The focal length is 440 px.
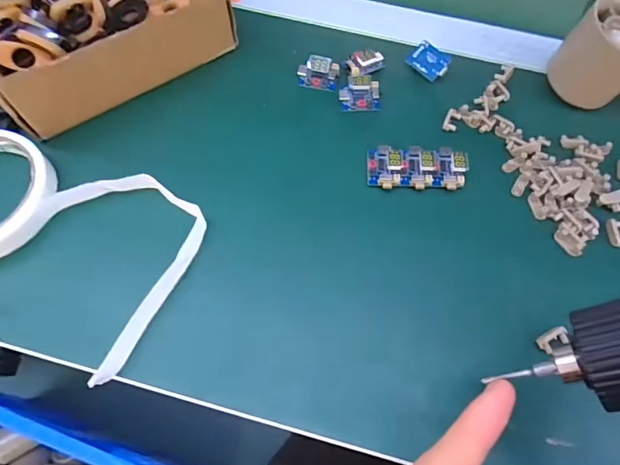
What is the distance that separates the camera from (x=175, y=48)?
342mm

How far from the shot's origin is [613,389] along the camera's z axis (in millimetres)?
127

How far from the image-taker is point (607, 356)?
12.8cm

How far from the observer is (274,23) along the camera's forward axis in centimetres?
37.0

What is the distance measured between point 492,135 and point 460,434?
0.232m

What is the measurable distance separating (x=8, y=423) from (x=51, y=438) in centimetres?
5.8

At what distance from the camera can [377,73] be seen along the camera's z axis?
0.338m

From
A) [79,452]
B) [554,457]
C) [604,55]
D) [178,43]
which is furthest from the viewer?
[79,452]

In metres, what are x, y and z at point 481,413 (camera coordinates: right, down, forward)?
(0.059, 0.062, 0.145)

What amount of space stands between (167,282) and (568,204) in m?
0.259

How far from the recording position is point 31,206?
285 mm

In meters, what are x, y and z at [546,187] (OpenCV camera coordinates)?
(0.161, -0.031, 0.282)

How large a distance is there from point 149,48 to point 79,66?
5.0 centimetres

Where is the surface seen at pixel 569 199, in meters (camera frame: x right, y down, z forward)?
(0.173, -0.022, 0.274)

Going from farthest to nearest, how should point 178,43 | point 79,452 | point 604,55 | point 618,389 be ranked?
point 79,452 → point 178,43 → point 604,55 → point 618,389

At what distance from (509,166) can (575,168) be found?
0.146 feet

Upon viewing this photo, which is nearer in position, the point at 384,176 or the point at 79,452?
the point at 384,176

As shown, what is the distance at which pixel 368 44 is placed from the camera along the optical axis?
0.351 m

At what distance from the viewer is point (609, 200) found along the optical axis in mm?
271

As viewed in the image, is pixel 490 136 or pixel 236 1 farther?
pixel 236 1

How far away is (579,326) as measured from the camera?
0.136 m

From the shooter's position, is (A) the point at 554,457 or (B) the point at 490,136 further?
(B) the point at 490,136

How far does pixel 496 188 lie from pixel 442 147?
47mm
